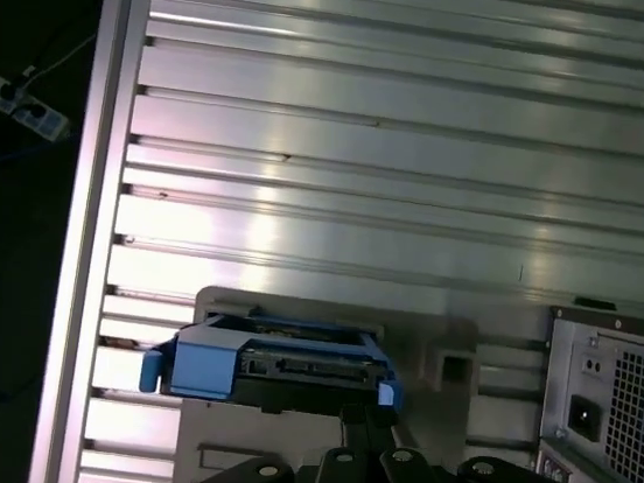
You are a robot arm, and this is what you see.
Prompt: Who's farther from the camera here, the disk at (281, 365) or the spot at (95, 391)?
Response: the spot at (95, 391)

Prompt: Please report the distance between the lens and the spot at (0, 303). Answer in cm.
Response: 118.3 cm

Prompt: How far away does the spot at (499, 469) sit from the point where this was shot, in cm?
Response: 10.9 cm

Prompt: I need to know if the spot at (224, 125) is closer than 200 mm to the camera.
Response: no

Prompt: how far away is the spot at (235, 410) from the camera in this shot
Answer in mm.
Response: 347 mm

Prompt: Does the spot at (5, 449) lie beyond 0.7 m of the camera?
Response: yes

